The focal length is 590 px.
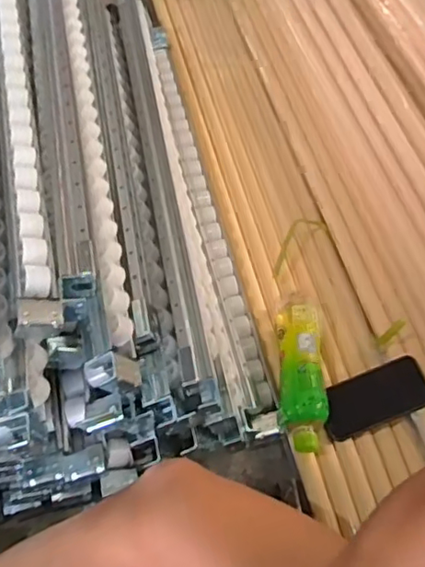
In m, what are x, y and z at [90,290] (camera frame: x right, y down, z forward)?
(-0.138, 0.007, 0.688)

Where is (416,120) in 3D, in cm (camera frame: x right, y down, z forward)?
(34.8, -27.9, 98.0)

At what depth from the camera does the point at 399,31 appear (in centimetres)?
110.0

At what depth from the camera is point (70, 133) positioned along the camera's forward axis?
30.76 inches

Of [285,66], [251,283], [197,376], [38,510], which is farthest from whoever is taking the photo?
[285,66]

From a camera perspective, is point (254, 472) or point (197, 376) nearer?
point (197, 376)

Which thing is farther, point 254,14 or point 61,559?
point 254,14

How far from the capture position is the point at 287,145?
1.082 metres

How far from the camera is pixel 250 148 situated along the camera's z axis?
1.098 metres

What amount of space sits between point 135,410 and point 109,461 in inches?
3.00

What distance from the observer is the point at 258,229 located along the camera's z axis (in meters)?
0.989

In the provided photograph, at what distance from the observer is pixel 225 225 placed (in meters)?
0.992

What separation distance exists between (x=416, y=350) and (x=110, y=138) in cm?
53.8

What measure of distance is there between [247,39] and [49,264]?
2.681ft

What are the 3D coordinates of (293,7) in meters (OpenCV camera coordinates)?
(0.172, -0.582, 1.217)

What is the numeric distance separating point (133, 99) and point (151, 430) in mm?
538

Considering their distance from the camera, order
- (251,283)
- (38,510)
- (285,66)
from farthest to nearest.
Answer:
(285,66) > (251,283) > (38,510)

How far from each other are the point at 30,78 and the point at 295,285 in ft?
1.624

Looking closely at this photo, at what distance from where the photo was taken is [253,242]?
97.6cm

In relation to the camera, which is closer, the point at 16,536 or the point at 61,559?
the point at 61,559

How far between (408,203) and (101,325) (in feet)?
1.714

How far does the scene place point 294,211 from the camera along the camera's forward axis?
39.57 inches

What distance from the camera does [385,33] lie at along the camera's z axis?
1.110 metres
